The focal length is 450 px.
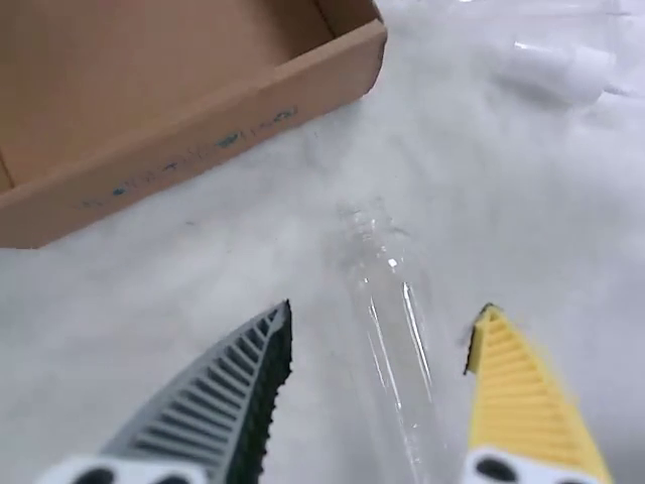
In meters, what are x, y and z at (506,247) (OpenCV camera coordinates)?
(0.080, 0.002, 0.199)

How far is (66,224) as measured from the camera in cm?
17.8

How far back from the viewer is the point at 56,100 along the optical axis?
0.195 metres

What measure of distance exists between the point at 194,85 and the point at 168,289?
89 mm

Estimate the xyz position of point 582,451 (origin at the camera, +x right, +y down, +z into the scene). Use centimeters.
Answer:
(4.5, 3.6, 7.9)

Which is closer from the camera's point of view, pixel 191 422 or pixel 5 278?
pixel 191 422

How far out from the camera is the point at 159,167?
0.559 feet

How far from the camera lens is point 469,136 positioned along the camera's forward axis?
0.667ft

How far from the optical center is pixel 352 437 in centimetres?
18.8

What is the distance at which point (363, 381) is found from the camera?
0.624 feet

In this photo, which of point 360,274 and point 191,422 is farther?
point 360,274

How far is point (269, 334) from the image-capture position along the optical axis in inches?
4.54

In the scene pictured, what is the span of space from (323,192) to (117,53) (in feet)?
0.353

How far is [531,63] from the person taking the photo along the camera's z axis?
207mm

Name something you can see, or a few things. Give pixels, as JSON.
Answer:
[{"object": "clear bottle", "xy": [388, 323]}, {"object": "cardboard box", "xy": [172, 112]}]

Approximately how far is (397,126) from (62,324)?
164 millimetres

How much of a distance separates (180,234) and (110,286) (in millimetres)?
35
